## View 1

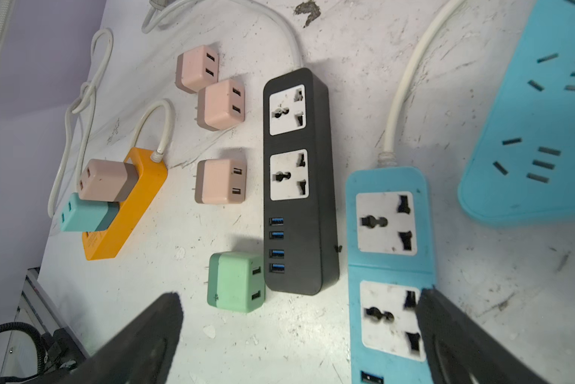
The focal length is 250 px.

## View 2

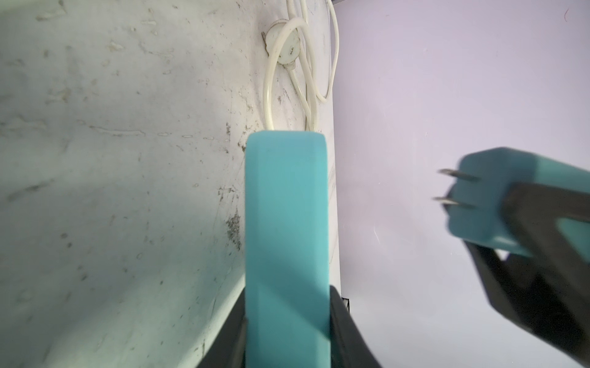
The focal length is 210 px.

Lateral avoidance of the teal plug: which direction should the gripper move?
left
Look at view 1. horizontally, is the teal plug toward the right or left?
left
